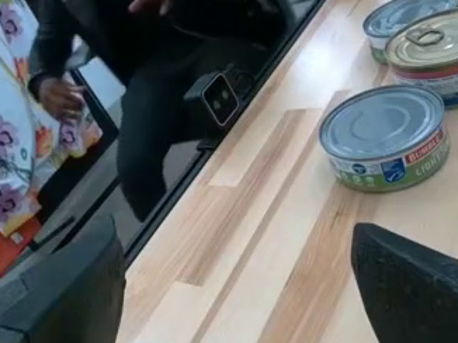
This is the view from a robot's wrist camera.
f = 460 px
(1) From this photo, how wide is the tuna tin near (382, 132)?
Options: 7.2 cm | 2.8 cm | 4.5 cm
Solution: 7.2 cm
